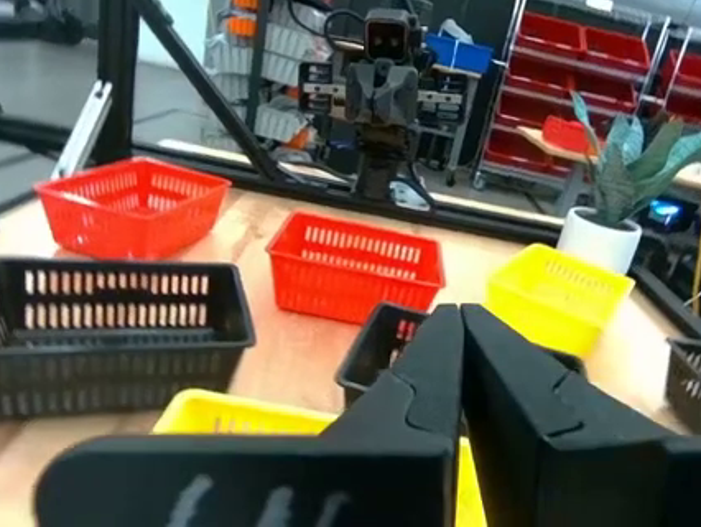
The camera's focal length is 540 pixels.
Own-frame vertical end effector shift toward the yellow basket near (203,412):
down
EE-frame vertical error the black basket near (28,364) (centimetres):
9.8 down
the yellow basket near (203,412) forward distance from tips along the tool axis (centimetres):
11.2
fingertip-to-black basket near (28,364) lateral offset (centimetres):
19.9 left
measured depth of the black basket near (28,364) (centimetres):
26.5
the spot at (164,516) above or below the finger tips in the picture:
below
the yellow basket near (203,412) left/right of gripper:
left
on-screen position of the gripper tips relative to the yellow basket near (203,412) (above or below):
above
